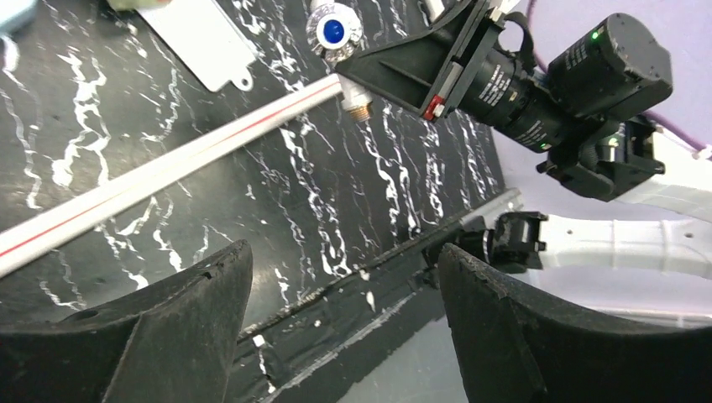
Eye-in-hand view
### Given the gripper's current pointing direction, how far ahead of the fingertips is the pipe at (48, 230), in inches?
2.7 in or so.

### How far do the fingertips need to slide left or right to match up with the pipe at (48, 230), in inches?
8.5 in left, more or less.

